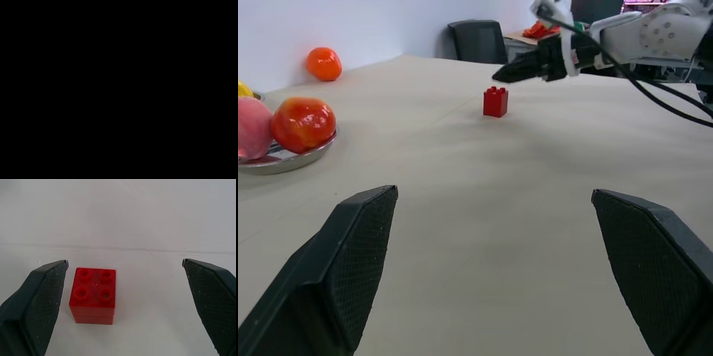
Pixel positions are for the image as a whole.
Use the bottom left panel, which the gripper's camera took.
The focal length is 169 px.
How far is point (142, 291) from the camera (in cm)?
14.7
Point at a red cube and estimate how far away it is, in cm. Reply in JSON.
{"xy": [94, 295], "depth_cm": 12.0}
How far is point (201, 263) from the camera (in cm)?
8.9
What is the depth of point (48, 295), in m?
0.073
